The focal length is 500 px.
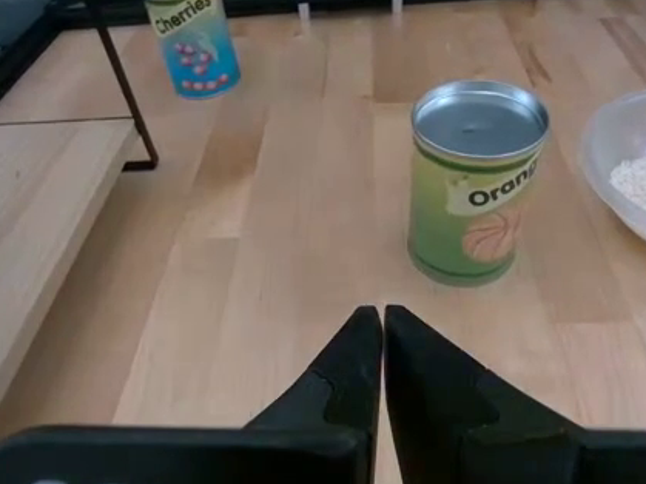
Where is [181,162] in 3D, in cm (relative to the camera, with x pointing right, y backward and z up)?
(-11.7, -41.3, 6.5)

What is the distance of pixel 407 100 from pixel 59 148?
0.284m

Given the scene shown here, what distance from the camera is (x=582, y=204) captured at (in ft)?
1.098

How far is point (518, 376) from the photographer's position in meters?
0.257

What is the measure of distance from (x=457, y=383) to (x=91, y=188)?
0.314 m

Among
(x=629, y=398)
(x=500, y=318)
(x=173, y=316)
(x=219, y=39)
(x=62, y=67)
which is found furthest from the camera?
(x=62, y=67)

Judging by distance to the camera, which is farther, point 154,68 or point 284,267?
point 154,68

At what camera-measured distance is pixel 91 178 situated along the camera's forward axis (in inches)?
13.21

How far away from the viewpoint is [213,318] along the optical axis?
0.302 m

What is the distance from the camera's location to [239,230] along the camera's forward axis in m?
0.352

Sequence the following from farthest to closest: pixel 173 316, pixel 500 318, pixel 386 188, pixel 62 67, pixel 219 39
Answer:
pixel 62 67 → pixel 219 39 → pixel 386 188 → pixel 173 316 → pixel 500 318

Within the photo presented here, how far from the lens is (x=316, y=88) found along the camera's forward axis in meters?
0.471

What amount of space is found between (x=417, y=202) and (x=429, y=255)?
3.5 centimetres

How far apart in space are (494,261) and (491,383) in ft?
0.751

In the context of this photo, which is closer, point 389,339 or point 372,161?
point 389,339

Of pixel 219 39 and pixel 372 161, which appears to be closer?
pixel 372 161

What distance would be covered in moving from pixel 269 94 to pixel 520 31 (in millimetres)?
268

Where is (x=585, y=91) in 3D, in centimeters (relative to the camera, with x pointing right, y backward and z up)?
(22.7, -42.5, 13.0)

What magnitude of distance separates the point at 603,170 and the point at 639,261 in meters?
0.061

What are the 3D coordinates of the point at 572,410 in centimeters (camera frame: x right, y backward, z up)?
(12.2, -24.1, -8.3)

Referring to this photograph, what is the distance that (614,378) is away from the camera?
25.0 cm

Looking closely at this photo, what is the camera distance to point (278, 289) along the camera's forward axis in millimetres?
312

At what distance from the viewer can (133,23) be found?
24.21 inches
